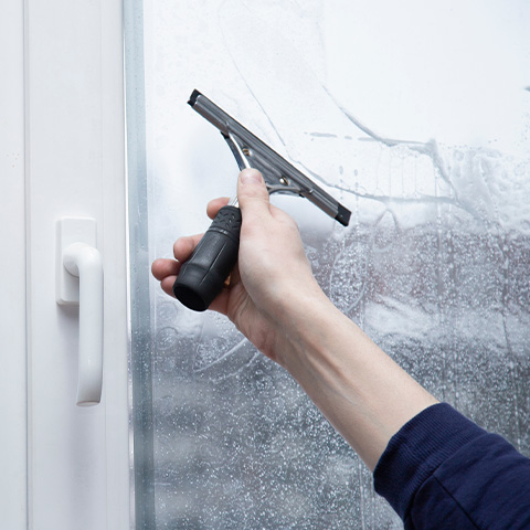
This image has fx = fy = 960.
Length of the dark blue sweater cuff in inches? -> ~3.3 inches.
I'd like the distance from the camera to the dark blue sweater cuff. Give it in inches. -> ~28.3 inches.
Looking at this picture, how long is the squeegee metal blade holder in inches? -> ~7.1 inches.
